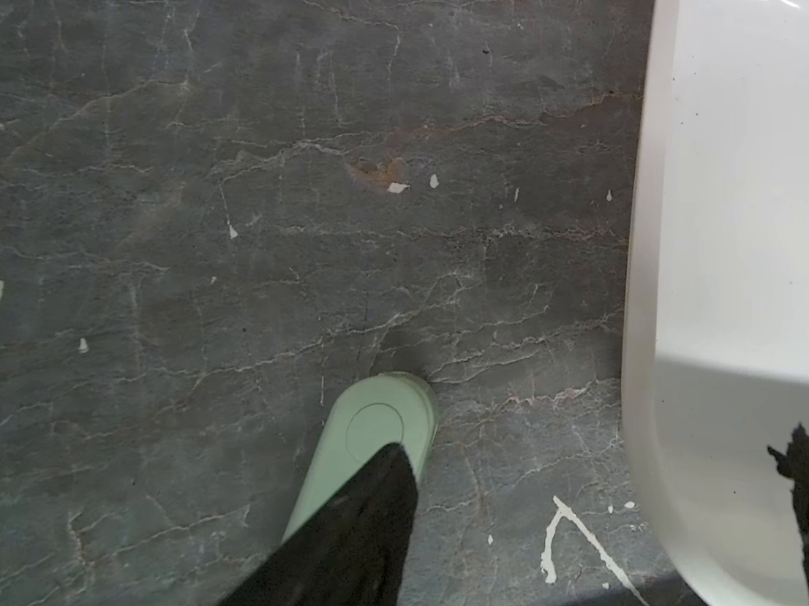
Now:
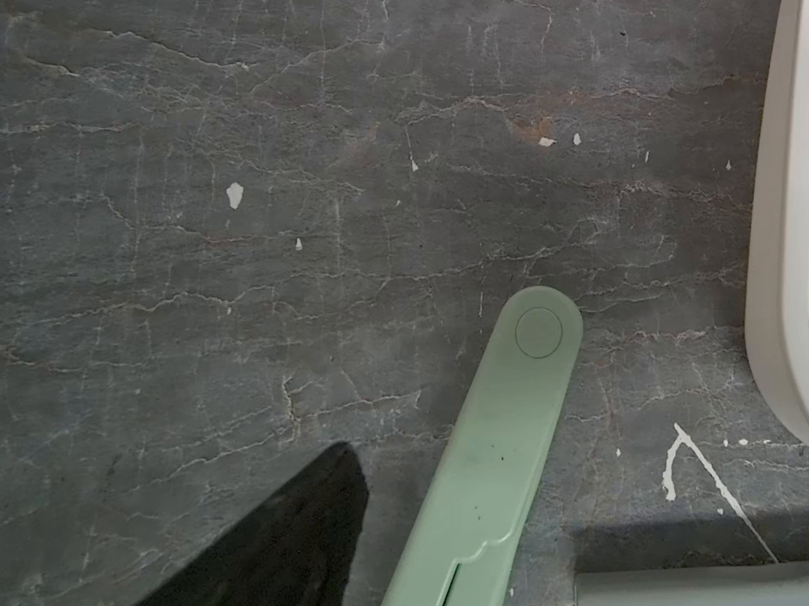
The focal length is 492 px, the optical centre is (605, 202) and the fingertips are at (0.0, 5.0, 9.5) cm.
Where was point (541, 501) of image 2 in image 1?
out of view
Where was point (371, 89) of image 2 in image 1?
[174, 141]
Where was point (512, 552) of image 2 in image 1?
out of view
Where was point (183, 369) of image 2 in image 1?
out of view
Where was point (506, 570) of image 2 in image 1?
out of view
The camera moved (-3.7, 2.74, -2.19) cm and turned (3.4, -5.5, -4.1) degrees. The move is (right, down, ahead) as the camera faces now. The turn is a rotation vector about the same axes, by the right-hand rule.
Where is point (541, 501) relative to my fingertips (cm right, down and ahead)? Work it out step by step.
Same point in image 1: out of view, so can't triangulate
Estimated depth ≈ 18.2 cm
Right of the camera ≈ -2.4 cm
Down from the camera ≈ 10.4 cm
Offset = (right, down, depth) - fingertips = (-2.4, 10.4, 18.2) - (0.0, 5.0, 9.5) = (-2.4, 5.4, 8.7) cm
Between the fingers? no
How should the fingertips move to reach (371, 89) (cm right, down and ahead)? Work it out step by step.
Same point in image 1: (174, 141)
Lens distortion: small
Corrected for the turn = (174, 141) rotated by (-3.4, 5.5, 4.1) degrees = (258, 147)
Disparity in x = 258 - 371 = -113 px
Pixels from centre = 258 - 605 = -347 px
Depth = (focal length · move right - pixels from centre · move ahead) / disparity = (492 · (-3.7) - (-347) · (-2.19)) / (-113) = (-1820.4 - 759.93) / (-113) = -2580.33 / (-113) = 22.8 cm
Right of the camera ≈ -10.8 cm
Down from the camera ≈ -4.9 cm
Offset = (right, down, depth) - fingertips = (-10.8, -4.9, 22.8) - (0.0, 5.0, 9.5) = (-10.8, -9.9, 13.3) cm
Between the fingers? no
